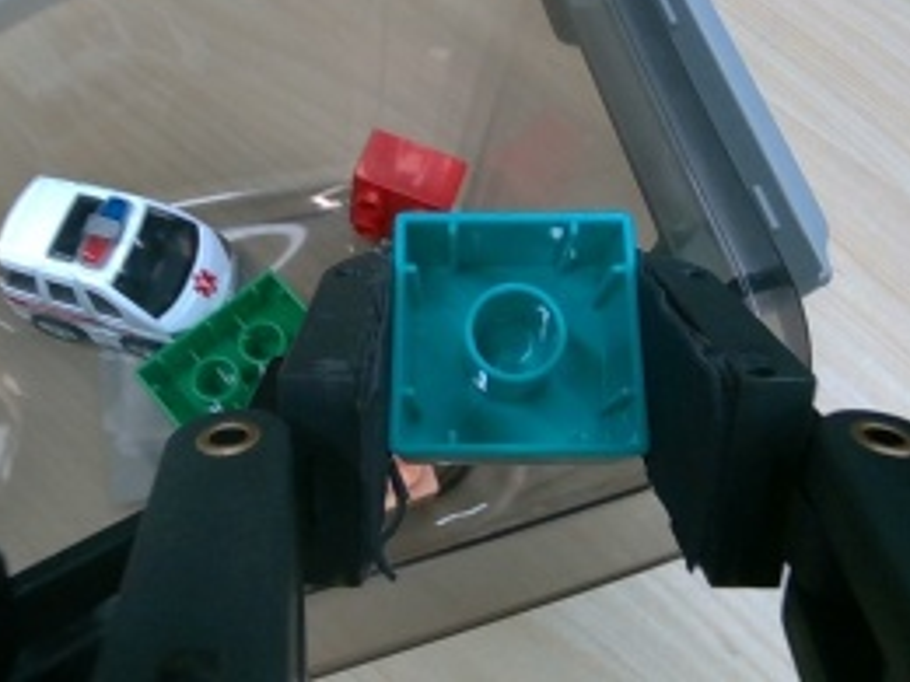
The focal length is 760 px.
In the picture, would the toy car be moved right or left to get to the teal brick seen at (512,337)?
right
Imagine someone sliding the green brick seen at (225,347) over to the teal brick seen at (512,337). Right or left, in the image?
right
Considering the gripper fingers open to 0.02 metres, is the toy car narrow enough to fit between them? Write 1 for yes and 0 for no.
0
is the green brick seen at (225,347) down or up from the red brick seen at (407,180) in the frame
down
